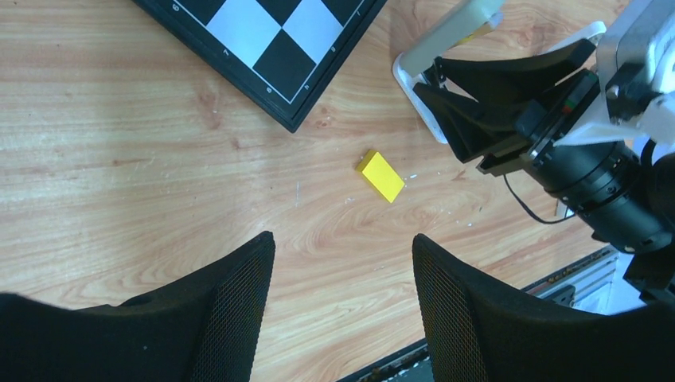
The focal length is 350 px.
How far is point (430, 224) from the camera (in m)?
0.390
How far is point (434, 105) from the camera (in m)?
0.301
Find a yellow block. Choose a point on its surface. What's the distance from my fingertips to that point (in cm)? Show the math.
Where the fingertips would meet: pixel (342, 237), depth ≈ 14.9 cm
Yellow block: pixel (381, 176), depth ≈ 31.9 cm
Forward = object depth − fingertip depth = 31.9 − 14.9 = 17.0 cm
Right of the fingertips ≈ 3.6 cm
Down from the fingertips ≈ -3.5 cm
Distance = √(forward² + right² + down²) = √(17.0² + 3.6² + (-3.5)²) = 17.7 cm
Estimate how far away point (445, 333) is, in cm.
9.7
